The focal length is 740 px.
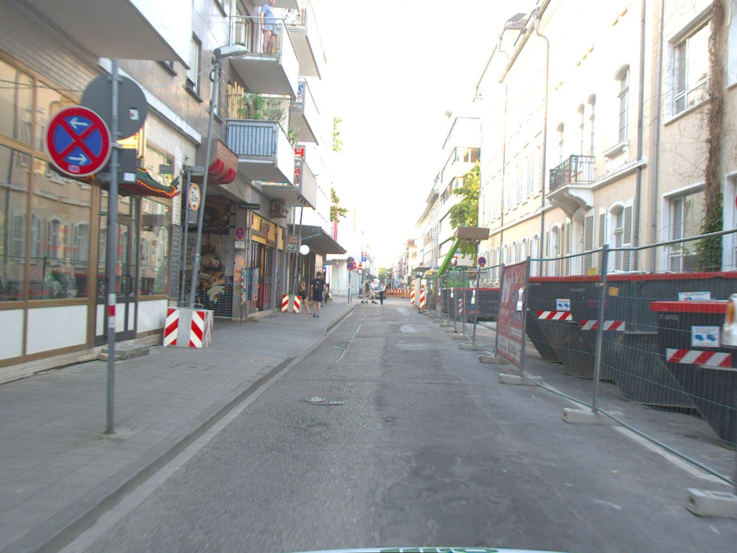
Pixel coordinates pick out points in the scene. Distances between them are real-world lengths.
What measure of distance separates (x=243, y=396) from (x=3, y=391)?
2846 mm

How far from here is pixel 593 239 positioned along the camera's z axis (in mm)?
25004

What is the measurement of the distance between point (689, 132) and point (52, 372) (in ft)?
48.9

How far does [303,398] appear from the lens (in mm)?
10181

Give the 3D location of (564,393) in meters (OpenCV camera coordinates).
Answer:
(2.99, 1.70, 11.26)

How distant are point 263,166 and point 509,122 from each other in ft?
86.5

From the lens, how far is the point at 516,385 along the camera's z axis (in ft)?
39.4

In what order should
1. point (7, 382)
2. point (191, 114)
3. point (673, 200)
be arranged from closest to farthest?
point (7, 382)
point (191, 114)
point (673, 200)

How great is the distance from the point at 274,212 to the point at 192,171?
42.4ft

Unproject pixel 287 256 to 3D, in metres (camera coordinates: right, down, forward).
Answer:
(-3.73, -0.88, 34.67)

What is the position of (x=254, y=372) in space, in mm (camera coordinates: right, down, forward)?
(-1885, 1506, 12415)

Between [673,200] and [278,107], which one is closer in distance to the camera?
[673,200]

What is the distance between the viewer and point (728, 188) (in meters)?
15.6

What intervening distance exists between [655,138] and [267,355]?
11831 mm

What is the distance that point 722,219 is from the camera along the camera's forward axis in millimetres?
15757

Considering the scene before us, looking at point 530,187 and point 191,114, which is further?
point 530,187

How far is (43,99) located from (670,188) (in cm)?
1485

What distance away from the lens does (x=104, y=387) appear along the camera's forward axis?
9.76 metres

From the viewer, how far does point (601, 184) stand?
938 inches

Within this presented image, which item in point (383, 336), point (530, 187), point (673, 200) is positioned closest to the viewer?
point (673, 200)

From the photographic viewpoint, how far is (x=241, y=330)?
22353 millimetres

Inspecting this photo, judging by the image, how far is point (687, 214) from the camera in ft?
60.3

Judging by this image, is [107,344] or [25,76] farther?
[107,344]
